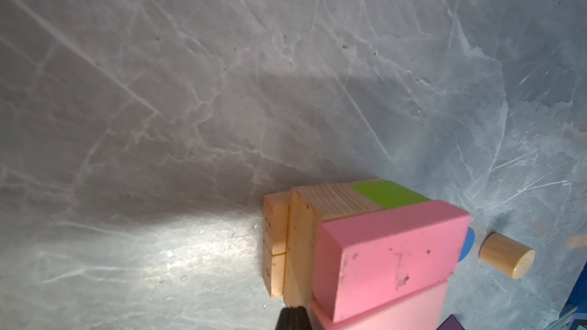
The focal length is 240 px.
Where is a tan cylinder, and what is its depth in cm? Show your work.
Location: (504, 252)
Endpoints: (498, 269), (515, 240)
Apparent size = √((515 − 498)² + (269 − 240)²) = 34 px
Real size ≈ 2.9 cm
Depth = focal length × real size ÷ apparent size = 240 × 2.9 ÷ 34 = 20.5 cm
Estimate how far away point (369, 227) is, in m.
0.08
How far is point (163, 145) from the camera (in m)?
0.10
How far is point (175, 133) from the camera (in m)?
0.10
